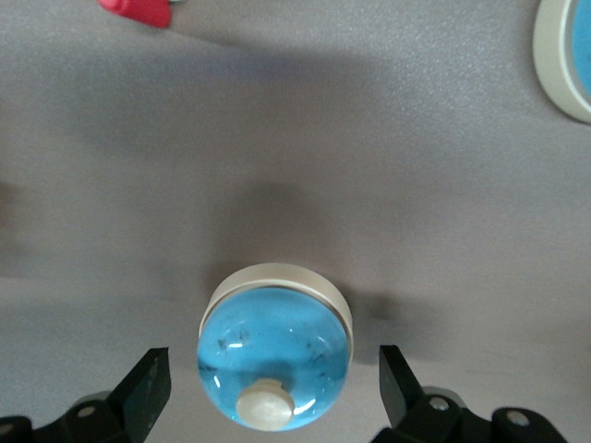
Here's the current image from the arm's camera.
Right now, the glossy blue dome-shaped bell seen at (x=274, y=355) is 46 mm from the gripper tips.
